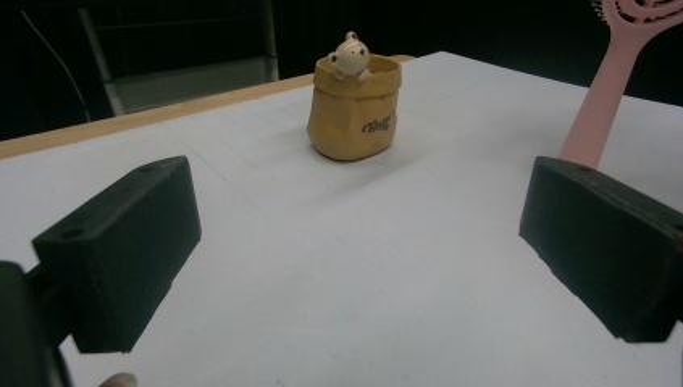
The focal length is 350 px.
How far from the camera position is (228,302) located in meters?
0.191

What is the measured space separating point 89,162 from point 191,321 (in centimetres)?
21.7

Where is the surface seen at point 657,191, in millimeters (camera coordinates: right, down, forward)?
(269, -2, 295)

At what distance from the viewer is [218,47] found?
1.698 meters

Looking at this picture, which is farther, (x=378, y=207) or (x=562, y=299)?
(x=378, y=207)

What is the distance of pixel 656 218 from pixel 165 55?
1842mm

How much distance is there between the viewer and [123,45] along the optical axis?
1453 millimetres

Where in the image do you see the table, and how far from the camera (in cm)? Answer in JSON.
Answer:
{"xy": [352, 245], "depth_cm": 23.1}

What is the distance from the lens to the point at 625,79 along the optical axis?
24.9cm

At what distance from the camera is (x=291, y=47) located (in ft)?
6.251

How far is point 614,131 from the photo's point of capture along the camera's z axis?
1.305 feet

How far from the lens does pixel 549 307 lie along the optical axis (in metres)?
0.194

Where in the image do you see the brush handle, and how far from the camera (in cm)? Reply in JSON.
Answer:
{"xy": [603, 97], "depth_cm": 25.7}

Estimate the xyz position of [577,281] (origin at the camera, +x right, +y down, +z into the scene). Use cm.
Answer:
(5.3, 2.0, 7.8)

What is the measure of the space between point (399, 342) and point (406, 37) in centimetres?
136.5

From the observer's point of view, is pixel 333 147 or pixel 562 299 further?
pixel 333 147

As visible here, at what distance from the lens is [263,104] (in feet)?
1.437

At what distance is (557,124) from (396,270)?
12.56 inches

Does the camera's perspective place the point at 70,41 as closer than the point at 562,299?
No
